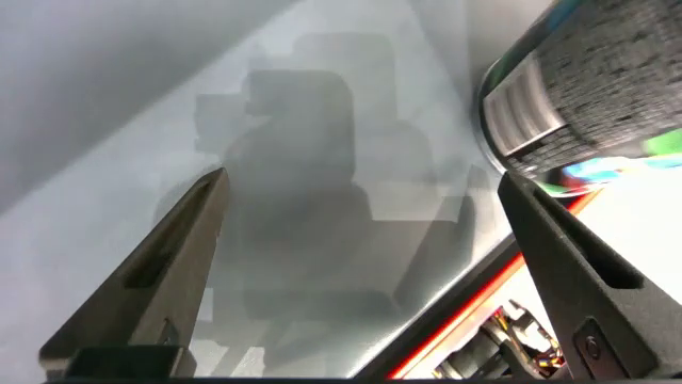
**Question:** From the camera, how far is pixel x=231, y=105? [mm]
**Answer:** Approximately 154 mm.

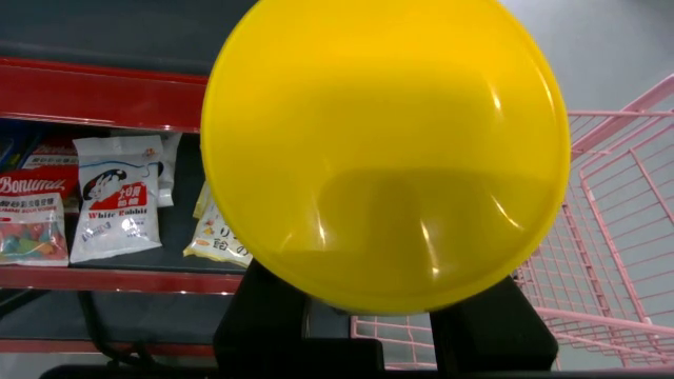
**Question:** From the camera, how far is pixel x=72, y=167? [mm]
**Answer:** Approximately 603 mm.

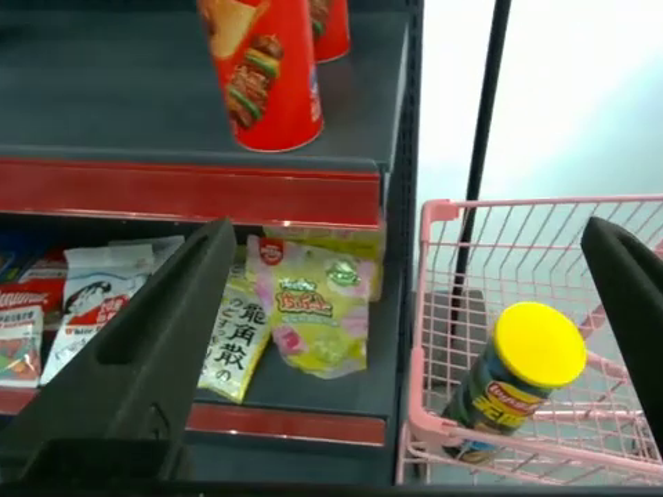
**Question:** From the camera, how far is pixel x=198, y=151? [mm]
**Answer:** Approximately 320 mm.

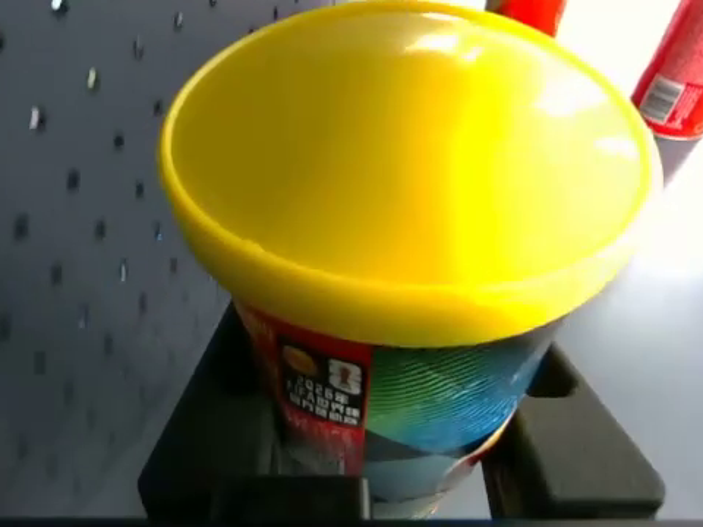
**Question:** From the camera, how far is pixel x=702, y=141? [mm]
**Answer:** Approximately 403 mm.

